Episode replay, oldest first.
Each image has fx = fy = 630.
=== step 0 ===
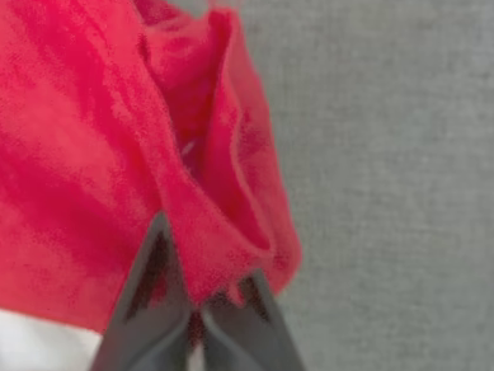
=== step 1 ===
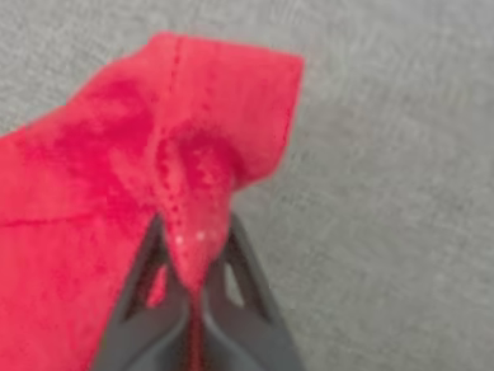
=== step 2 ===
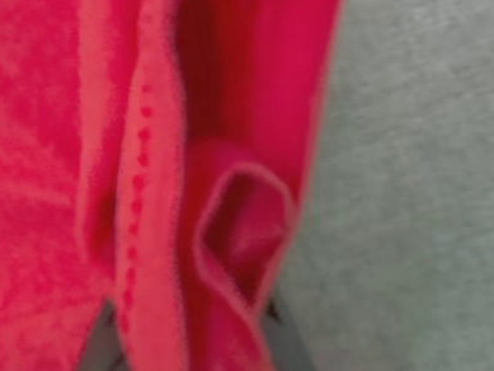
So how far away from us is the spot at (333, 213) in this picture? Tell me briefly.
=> It's roughly 12.0 centimetres from the lens.
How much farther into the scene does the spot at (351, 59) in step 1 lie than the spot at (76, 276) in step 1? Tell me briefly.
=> Estimated 4.1 centimetres.
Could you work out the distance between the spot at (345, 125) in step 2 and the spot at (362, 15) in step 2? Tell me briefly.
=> About 2.4 centimetres, straight-line.
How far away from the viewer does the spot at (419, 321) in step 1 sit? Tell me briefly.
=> 18.7 centimetres or so.
